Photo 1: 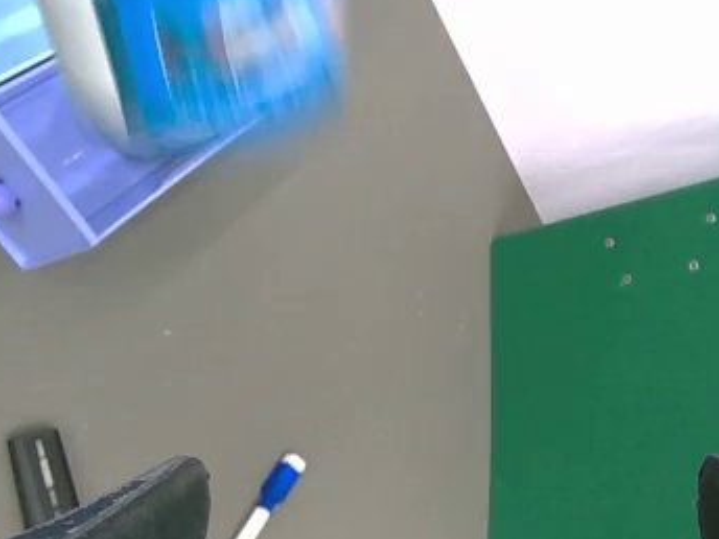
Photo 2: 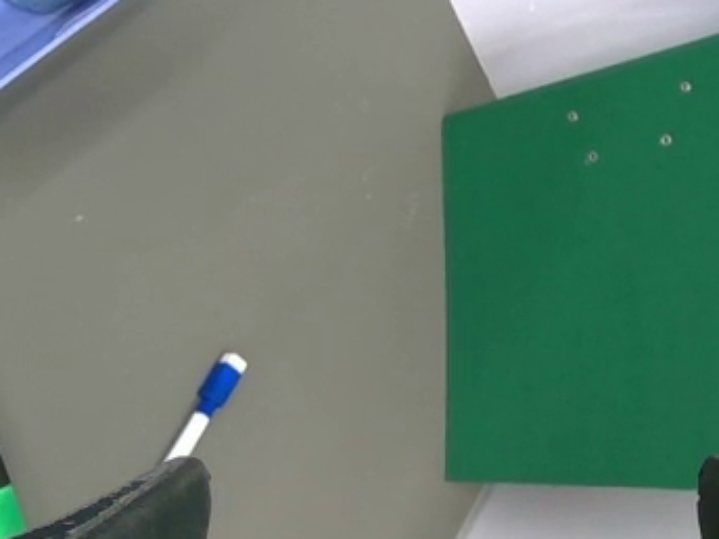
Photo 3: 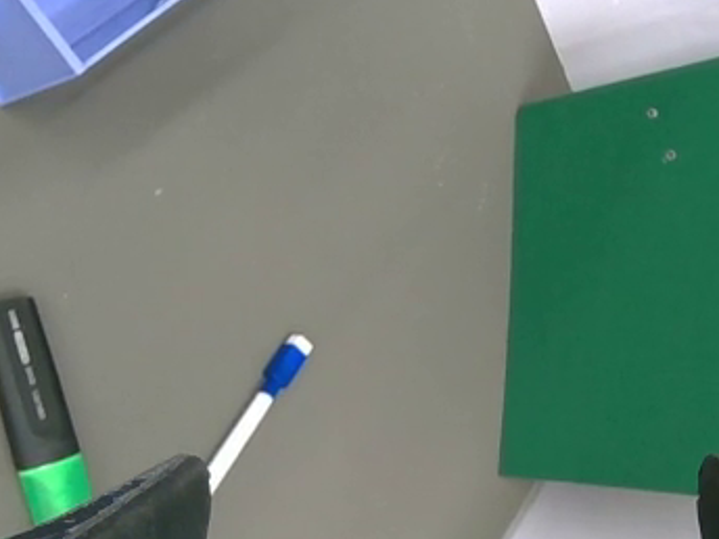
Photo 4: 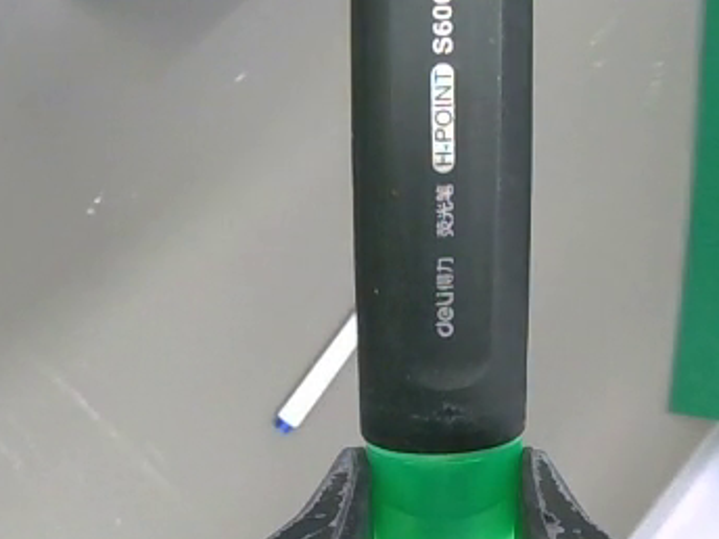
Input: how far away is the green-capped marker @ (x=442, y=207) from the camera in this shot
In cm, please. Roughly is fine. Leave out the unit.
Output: 12
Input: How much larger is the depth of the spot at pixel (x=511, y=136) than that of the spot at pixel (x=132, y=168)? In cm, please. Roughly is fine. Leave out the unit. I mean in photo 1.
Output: 24
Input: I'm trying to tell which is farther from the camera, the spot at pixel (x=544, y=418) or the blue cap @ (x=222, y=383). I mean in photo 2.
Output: spot at pixel (x=544, y=418)
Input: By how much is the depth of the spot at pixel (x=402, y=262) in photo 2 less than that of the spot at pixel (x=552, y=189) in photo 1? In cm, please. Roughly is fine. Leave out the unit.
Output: 13
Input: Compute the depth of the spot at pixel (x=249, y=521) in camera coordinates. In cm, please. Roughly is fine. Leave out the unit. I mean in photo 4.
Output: 39
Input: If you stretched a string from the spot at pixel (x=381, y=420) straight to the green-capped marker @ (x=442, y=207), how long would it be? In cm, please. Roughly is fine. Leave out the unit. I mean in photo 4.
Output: 4
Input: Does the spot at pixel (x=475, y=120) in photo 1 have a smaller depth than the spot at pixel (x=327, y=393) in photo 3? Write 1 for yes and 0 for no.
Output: 0
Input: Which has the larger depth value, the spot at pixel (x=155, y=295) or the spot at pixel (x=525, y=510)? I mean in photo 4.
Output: spot at pixel (x=155, y=295)
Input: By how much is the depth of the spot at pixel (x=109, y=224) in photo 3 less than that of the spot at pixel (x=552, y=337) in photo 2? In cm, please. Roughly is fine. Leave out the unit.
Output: 14
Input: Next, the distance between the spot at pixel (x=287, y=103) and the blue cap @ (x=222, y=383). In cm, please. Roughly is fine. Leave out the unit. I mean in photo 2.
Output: 19
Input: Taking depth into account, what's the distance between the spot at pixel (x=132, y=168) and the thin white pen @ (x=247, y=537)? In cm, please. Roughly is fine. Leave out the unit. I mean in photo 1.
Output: 22
